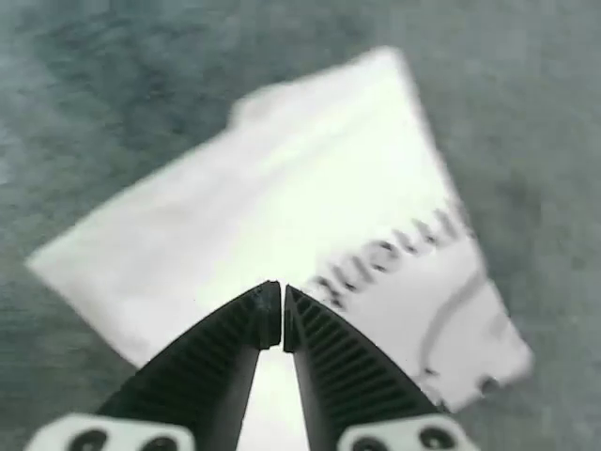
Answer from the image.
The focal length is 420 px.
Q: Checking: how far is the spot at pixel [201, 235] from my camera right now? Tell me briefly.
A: The spot at pixel [201, 235] sits about 187 mm away.
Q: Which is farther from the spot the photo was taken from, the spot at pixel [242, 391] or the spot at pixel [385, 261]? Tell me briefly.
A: I'd go with the spot at pixel [385, 261].
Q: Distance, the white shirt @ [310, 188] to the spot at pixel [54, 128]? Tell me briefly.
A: Roughly 107 mm in a straight line.
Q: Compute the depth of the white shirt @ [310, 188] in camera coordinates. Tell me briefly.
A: The depth is 186 mm.
